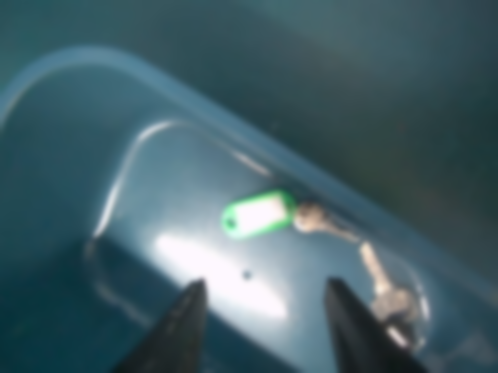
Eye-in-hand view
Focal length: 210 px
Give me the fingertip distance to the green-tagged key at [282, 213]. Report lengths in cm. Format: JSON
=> {"result_cm": 4.7}
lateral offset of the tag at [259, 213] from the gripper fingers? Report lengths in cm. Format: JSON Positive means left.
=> {"left_cm": 0.6}
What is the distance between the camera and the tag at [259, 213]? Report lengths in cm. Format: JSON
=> {"result_cm": 13.0}
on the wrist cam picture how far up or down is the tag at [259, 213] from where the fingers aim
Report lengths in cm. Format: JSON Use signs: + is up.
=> {"up_cm": 1.3}
